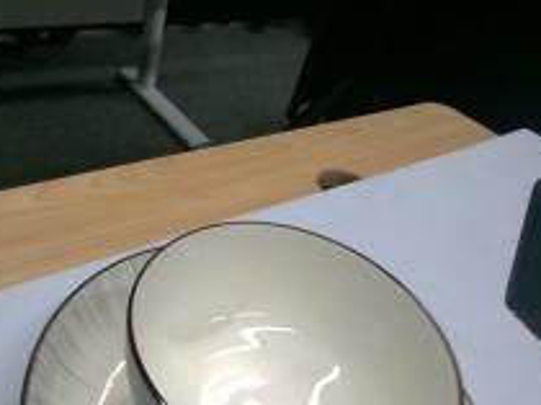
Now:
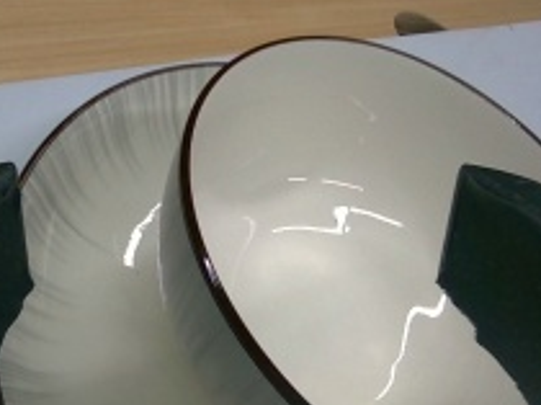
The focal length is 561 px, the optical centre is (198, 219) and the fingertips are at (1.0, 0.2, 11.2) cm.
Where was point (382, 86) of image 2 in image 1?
[269, 247]
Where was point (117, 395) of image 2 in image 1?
out of view
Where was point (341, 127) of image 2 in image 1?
[251, 277]
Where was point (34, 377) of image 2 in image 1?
out of view
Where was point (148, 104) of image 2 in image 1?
[118, 283]
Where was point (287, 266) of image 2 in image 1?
[219, 378]
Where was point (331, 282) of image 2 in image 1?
[252, 382]
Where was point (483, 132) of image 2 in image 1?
[344, 267]
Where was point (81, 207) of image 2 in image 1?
[79, 361]
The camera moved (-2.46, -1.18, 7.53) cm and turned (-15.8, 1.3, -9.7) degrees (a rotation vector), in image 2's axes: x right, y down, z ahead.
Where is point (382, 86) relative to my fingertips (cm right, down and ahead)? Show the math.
In image 1: (269, 247)
Lens distortion: small
Corrected for the turn = (269, 247) rotated by (15.8, -1.3, 9.7) degrees = (265, 102)
Disparity in x = 265 - 382 = -117 px
Pixels from centre = 265 - 198 = 67 px
Depth = (focal length * move right - pixels from centre * move ahead) / disparity = (561 * (-2.46) - 67 * 7.53) / (-117) = (-1380.06 - 504.51) / (-117) = -1884.57 / (-117) = 16.1 cm
Right of the camera = (x - centre x) * depth / focal length = (382 - 198) * 16.1 / 561 = 5.3 cm
Down from the camera = (y - centre y) * depth / focal length = (86 - 219) * 16.1 / 561 = -3.8 cm
Offset = (right, down, depth) - fingertips = (5.3, -3.8, 16.1) - (1.0, 0.2, 11.2) = (4.3, -4.0, 4.9) cm
Would the fingertips close on that exact spot? no
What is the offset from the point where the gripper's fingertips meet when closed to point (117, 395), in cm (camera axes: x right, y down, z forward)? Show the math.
In image 1: out of view, so can't triangulate
Depth: about 14.7 cm
Right of the camera = (x - centre x) * depth / focal length = (117 - 198) * 14.7 / 561 = -2.1 cm
Down from the camera = (y - centre y) * depth / focal length = (395 - 219) * 14.7 / 561 = 4.6 cm
Offset = (right, down, depth) - fingertips = (-2.1, 4.6, 14.7) - (1.0, 0.2, 11.2) = (-3.1, 4.4, 3.5) cm
Would the fingertips close on that exact spot? no
